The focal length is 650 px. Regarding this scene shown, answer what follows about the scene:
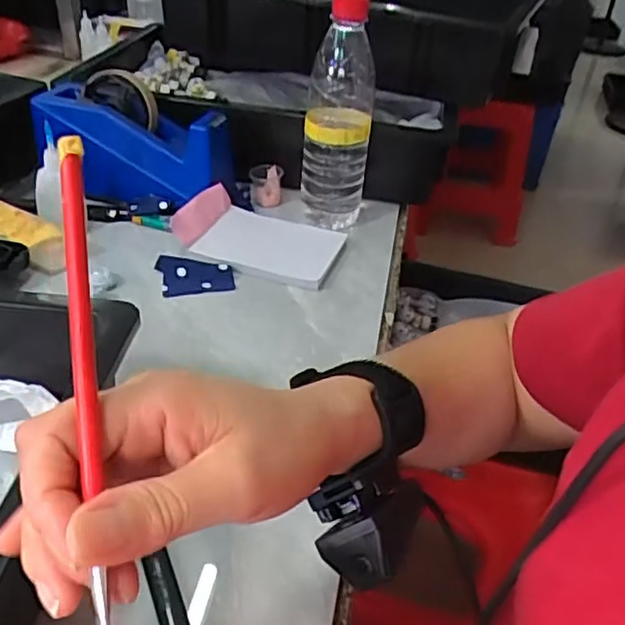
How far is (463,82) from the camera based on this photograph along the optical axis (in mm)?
708

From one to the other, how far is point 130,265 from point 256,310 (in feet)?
0.429

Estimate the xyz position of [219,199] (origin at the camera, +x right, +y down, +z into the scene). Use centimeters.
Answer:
(-9.2, -11.2, 64.5)

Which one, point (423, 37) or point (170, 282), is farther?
point (423, 37)

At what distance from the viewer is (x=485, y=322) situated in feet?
1.319

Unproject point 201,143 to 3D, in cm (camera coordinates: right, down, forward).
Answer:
(-10.7, -16.3, 63.2)

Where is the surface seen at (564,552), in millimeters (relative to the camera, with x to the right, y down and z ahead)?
(93, 89, 235)

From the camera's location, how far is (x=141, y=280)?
0.585m

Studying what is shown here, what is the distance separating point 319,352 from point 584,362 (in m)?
0.244

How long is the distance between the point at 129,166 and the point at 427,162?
307mm

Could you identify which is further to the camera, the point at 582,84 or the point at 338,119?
the point at 582,84

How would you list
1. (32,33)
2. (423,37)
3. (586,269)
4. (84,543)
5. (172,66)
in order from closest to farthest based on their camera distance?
1. (84,543)
2. (423,37)
3. (172,66)
4. (32,33)
5. (586,269)

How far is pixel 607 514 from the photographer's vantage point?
229 millimetres

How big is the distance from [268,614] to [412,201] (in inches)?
19.72

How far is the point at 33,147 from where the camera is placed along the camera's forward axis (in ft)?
2.196

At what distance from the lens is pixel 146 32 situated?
784mm

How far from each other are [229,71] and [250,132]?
211 mm

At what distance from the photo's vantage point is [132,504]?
0.194 metres

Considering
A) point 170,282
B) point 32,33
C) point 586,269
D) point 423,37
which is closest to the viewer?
point 170,282

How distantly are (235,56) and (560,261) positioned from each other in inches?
75.81

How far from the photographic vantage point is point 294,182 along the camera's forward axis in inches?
29.92

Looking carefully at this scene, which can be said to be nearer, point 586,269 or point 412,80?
point 412,80

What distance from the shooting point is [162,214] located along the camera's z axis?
64.9cm
